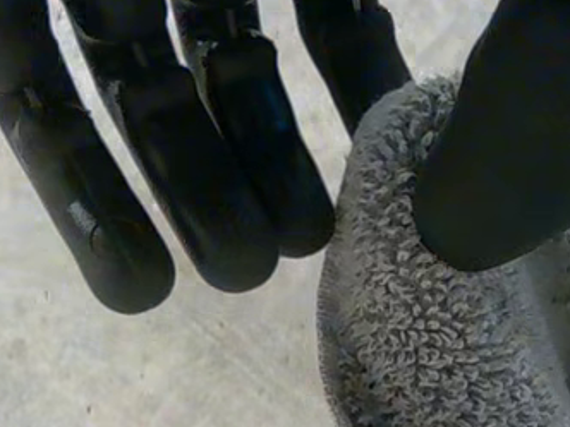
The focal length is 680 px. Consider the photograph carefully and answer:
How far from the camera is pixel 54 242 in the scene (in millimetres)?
659

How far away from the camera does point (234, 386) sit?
646 millimetres

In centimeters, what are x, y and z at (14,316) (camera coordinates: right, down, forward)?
(-25.2, 9.7, 62.8)

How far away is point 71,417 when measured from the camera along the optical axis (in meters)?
0.608

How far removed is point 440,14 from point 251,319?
0.444m

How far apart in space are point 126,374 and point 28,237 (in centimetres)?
16.2

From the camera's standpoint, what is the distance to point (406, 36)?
32.22 inches

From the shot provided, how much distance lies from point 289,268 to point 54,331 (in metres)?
0.237

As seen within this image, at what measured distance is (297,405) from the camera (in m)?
0.652

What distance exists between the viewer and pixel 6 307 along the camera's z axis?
63.0 cm

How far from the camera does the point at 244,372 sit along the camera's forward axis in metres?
0.653

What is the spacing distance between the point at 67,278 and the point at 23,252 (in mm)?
48

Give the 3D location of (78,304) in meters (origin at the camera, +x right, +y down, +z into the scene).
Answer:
(-0.197, 0.088, 0.643)

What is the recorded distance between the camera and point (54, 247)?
657 mm

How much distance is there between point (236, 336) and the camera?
663 millimetres

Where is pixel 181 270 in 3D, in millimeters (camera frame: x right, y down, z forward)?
(-103, 57, 675)
